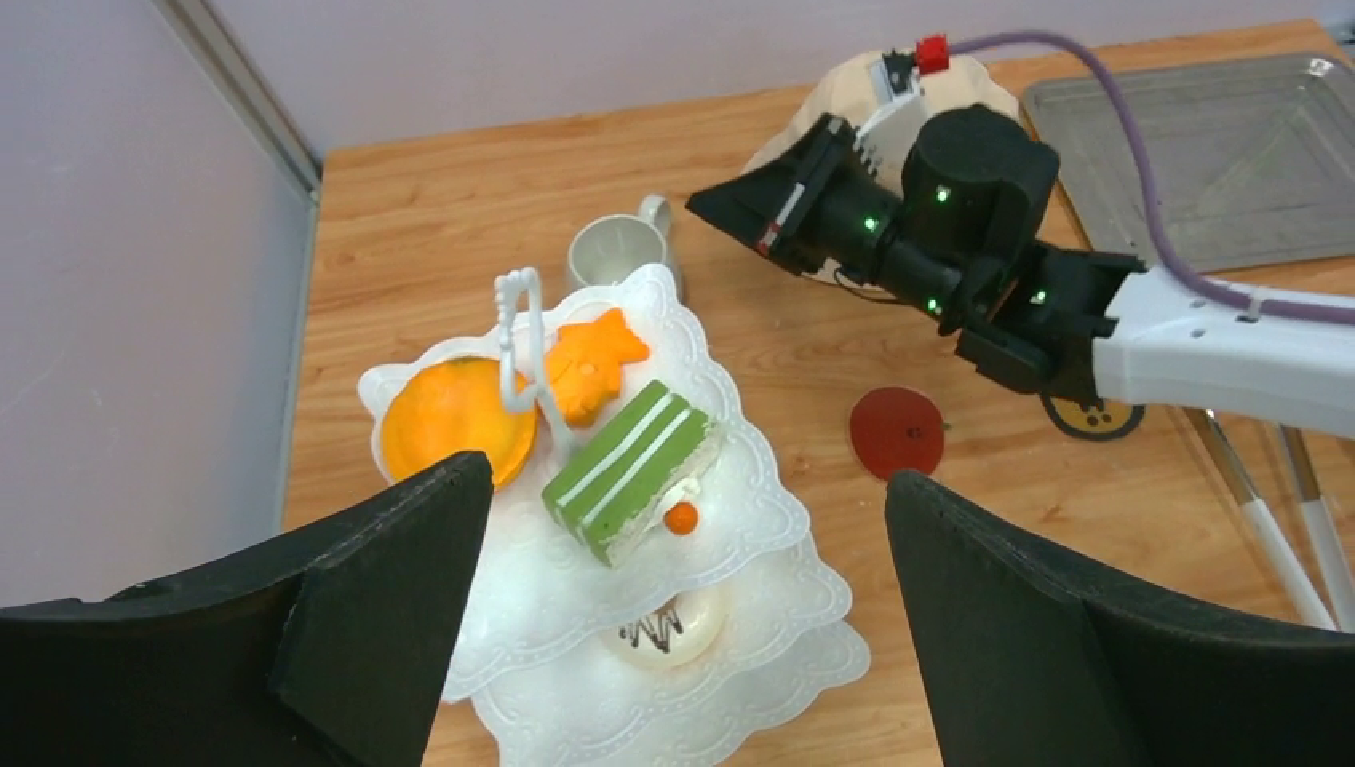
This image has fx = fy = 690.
If the white mug were put where the green layered cake is and the green layered cake where the white mug is, would the green layered cake be moving toward the camera? no
Scrolling through this picture from its lower end, which of the white mug or the green layered cake do you come across first? the green layered cake
Suppose the picture is drawn on a screen starting at its bottom row. Which shows up first, the green layered cake or the white mug? the green layered cake
Assuming the white mug and the green layered cake were identical in real size, which would cover more pixels, the white mug or the green layered cake? the green layered cake
